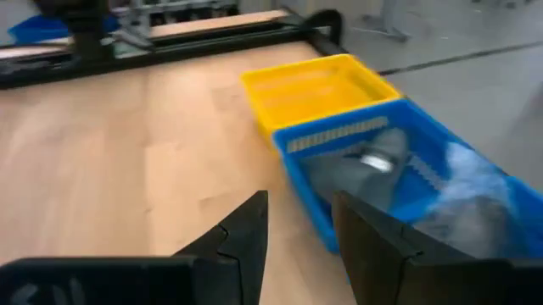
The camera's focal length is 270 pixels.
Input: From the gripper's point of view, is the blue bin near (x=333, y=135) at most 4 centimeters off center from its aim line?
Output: no
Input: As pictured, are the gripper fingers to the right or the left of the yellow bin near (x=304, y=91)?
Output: left
